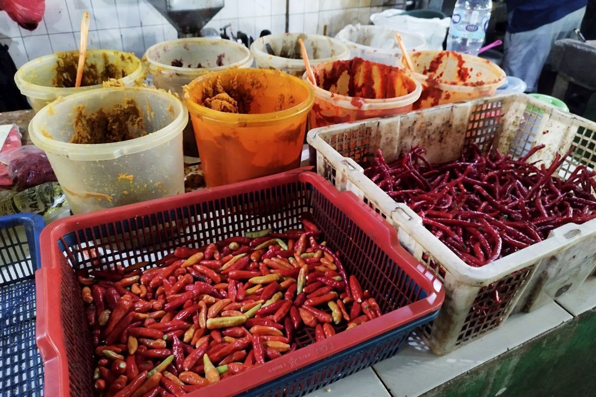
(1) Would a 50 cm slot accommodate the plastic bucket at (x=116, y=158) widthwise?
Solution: yep
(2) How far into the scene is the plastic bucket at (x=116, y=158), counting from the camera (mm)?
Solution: ~764 mm
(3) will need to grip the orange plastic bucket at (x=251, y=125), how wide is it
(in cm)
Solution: ~21.3 cm
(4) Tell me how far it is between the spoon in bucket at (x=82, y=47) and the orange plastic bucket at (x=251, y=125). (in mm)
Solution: ~354 mm
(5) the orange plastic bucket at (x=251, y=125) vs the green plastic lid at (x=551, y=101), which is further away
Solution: the green plastic lid
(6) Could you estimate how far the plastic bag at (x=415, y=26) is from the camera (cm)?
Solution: ~143.8 cm
